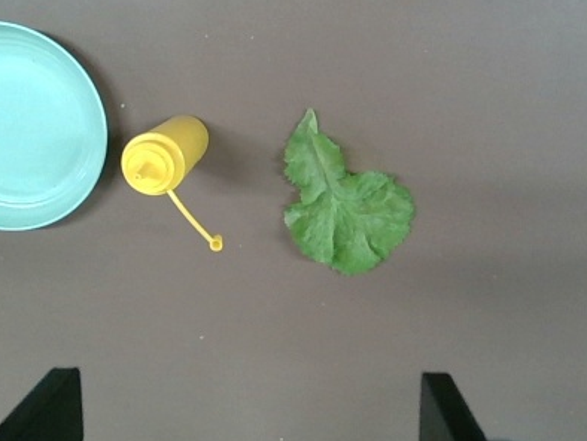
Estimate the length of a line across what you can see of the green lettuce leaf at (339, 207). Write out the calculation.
Physical size ~ 14.1 cm
Edge pixels: (285, 162), (391, 251)
Size in pixels = sqrt((391 - 285)**2 + (251 - 162)**2) = 138 px
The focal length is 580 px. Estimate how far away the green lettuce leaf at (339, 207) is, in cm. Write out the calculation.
Depth = focal length * physical size / size in pixels = 580 * 14.1 / 138 = 59.3 cm
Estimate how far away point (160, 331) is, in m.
0.612
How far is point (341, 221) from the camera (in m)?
0.575
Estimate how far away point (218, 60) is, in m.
0.549
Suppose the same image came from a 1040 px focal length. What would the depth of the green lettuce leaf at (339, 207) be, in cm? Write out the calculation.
Depth = focal length * physical size / size in pixels = 1040 * 14.1 / 138 = 106.3 cm
